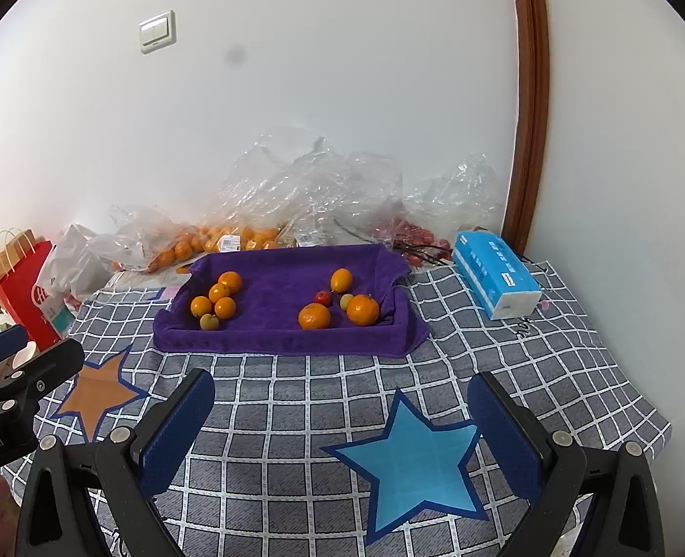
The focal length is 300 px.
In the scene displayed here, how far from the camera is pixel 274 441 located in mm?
272

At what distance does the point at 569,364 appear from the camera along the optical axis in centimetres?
30.9

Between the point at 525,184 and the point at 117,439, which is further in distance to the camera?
the point at 525,184

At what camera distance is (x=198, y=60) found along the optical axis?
0.44 m

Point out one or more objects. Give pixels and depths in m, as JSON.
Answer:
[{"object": "purple towel-lined tray", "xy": [281, 340], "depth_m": 0.363}, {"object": "cloth", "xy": [413, 457], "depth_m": 0.252}]

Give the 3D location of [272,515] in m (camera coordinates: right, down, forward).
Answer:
(-0.064, 0.217, 0.207)

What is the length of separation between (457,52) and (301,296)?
1.903 ft

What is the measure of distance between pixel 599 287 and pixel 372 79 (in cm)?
58.5

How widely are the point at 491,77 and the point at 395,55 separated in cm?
21.7

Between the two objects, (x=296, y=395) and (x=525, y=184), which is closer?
(x=296, y=395)

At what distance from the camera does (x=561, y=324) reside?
38.1 cm

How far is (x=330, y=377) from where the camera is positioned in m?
0.34

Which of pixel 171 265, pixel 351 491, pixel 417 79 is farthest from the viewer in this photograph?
pixel 171 265

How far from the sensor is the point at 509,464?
6.7cm

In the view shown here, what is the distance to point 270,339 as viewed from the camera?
1.187ft

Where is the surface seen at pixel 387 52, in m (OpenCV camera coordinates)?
(0.089, -0.445, 0.465)

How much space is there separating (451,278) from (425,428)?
264 millimetres

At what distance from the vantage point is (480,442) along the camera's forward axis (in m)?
0.25
